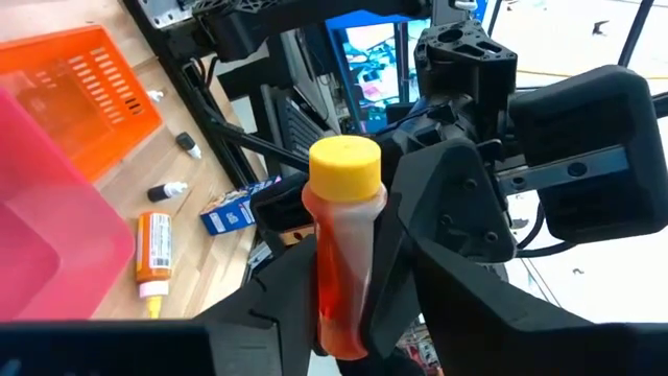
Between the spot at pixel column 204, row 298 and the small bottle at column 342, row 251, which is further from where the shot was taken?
The spot at pixel column 204, row 298.
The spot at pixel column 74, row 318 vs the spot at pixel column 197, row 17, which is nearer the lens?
The spot at pixel column 74, row 318.
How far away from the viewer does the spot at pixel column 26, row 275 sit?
~10.5 inches.
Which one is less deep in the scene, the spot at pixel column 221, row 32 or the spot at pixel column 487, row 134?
The spot at pixel column 487, row 134.
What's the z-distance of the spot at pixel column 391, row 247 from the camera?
~4.2 inches.
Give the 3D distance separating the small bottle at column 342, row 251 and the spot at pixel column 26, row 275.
~12.2 inches.
